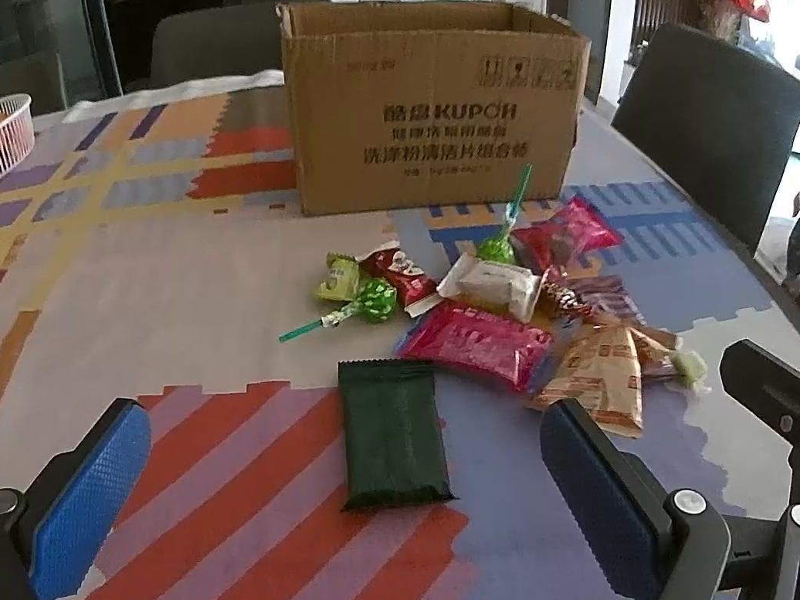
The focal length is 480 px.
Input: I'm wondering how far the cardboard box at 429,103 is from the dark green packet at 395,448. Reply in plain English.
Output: It's about 23.7 centimeters.
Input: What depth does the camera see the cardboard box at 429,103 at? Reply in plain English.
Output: It's about 32.7 centimeters away.
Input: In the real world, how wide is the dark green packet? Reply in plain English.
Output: About 4.8 centimeters.
